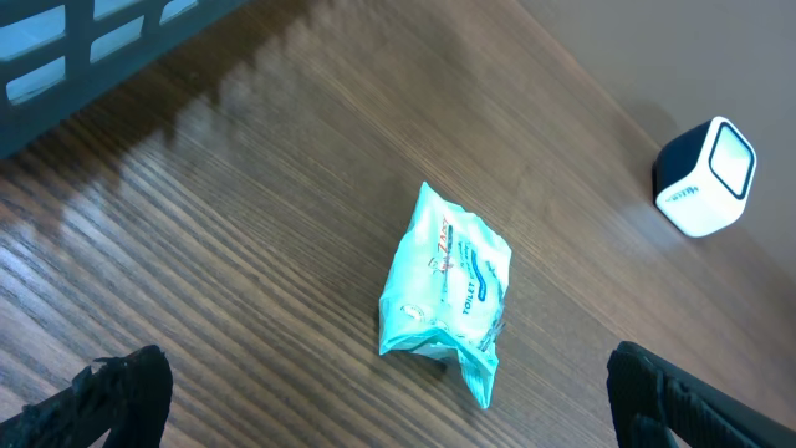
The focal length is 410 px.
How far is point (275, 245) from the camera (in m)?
0.210
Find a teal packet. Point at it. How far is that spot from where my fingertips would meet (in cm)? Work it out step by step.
Where the fingertips would meet: at (395, 368), depth ≈ 9.5 cm
Teal packet: at (440, 303), depth ≈ 21.1 cm
Ahead = object depth - fingertip depth = 21.1 - 9.5 = 11.6 cm
Right of the fingertips ≈ 2.3 cm
Down from the fingertips ≈ 0.7 cm
Distance = √(ahead² + right² + down²) = √(11.6² + 2.3² + 0.7²) = 11.8 cm
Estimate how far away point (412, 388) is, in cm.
21.9
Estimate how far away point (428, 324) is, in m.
0.204
